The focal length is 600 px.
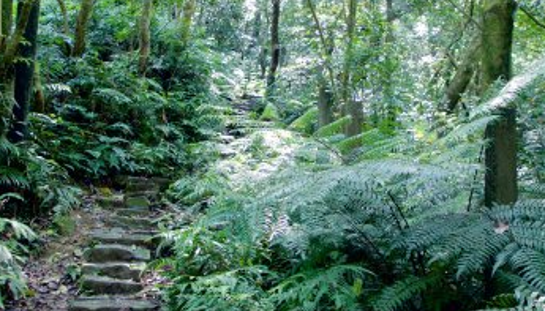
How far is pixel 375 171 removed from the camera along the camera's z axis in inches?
144

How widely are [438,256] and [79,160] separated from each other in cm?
687

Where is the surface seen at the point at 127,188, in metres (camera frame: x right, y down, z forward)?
(-2.15, 0.48, 8.85)

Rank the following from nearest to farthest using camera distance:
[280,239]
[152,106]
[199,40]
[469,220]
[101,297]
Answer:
[469,220]
[280,239]
[101,297]
[152,106]
[199,40]

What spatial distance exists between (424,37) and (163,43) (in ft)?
29.2

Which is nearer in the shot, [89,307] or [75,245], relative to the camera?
[89,307]

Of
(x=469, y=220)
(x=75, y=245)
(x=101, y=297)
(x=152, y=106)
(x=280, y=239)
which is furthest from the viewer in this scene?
(x=152, y=106)

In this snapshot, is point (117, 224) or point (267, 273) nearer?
point (267, 273)

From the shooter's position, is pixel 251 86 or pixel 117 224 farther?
pixel 251 86

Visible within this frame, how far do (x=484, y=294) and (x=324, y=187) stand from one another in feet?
3.61

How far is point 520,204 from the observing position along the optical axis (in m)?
3.43

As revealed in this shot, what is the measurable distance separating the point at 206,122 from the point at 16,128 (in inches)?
178

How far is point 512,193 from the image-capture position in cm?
371

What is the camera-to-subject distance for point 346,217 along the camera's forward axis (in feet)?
13.2

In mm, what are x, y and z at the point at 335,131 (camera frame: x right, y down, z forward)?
(654, -248, 6143)

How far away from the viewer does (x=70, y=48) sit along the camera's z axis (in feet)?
37.6

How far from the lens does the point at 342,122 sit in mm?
5949

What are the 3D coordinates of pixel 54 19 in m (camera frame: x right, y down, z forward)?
(-4.88, -3.05, 13.18)

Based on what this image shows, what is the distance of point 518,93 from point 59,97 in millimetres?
8152

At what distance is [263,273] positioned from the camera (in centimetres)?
494

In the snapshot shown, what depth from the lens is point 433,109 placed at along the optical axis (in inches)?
265

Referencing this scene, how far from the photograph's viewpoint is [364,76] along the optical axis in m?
10.1

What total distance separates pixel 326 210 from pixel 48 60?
754 cm
